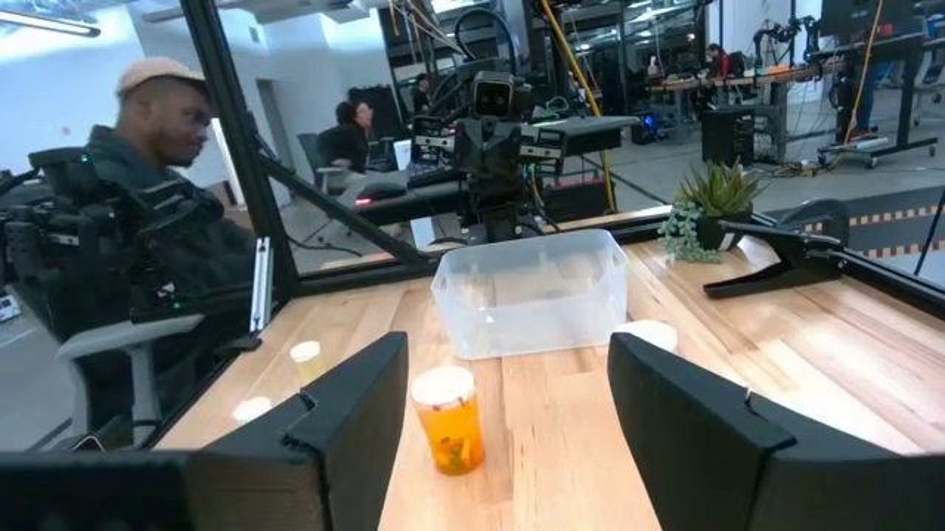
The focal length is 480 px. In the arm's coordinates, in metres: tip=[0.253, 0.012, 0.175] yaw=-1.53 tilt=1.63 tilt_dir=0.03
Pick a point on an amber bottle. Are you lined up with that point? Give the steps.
Amber bottle: pixel (449, 418)
Where the gripper would land, going straight down: below the image
Error right in the image ≈ -0.048 m
Error up in the image ≈ 0.183 m
Image right, in the arm's axes = (cos(yaw), sin(yaw)) = (cos(-1.53), sin(-1.53)) = (0.041, -0.999)
Image up, in the arm's axes = (-sin(yaw), cos(yaw)) = (0.999, 0.041)
Move = error right × image right + error up × image up = -0.048 × (0.041, -0.999) + 0.183 × (0.999, 0.041) = (0.181, 0.055) m
New position = tip + move = (0.253, 0.012) + (0.181, 0.055) = (0.434, 0.067) m
Length of the move = √(0.181² + 0.055²) = 0.189 m
Lined up (within 0.02 m)? 0.189 ≥ 0.02, so no
